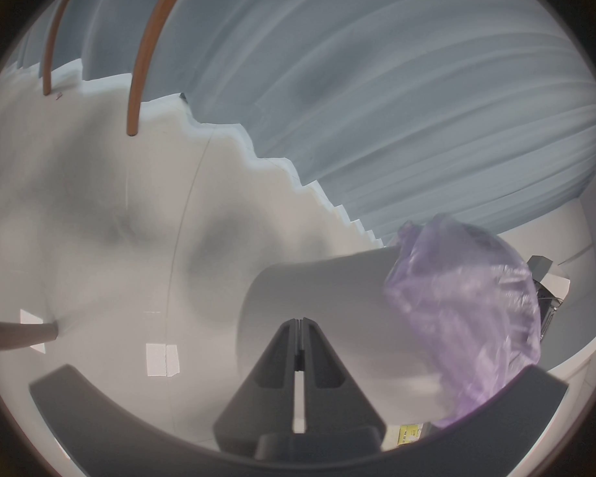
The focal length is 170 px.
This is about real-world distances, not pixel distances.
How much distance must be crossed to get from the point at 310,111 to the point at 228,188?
288mm

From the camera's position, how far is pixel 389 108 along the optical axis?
379mm

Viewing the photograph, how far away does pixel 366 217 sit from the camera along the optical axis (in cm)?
97.9

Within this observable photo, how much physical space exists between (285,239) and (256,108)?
0.409 meters

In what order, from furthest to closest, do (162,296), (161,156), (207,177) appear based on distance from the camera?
(207,177) > (161,156) > (162,296)

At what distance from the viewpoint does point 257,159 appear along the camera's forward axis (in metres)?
0.527

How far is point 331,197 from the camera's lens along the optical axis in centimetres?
76.1

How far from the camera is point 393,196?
73.4 cm

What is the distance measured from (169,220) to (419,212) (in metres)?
1.153

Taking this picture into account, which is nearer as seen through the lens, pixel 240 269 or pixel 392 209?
pixel 240 269

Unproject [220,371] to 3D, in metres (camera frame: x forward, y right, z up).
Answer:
(0.277, -0.161, -0.281)

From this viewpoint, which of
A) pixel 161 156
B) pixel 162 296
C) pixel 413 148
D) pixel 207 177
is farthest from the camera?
pixel 413 148

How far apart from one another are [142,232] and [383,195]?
0.895 meters

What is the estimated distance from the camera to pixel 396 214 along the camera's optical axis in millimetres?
909

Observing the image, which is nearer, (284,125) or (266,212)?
(284,125)

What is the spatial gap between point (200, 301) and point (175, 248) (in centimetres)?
11.8

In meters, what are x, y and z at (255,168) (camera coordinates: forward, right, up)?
(0.511, -0.137, 0.227)

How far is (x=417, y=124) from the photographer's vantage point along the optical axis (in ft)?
1.173

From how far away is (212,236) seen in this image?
0.356 meters

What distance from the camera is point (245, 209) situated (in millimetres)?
444

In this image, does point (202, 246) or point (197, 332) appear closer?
point (197, 332)

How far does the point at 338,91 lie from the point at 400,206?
738 millimetres

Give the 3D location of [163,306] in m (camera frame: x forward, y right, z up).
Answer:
(0.243, -0.245, -0.125)
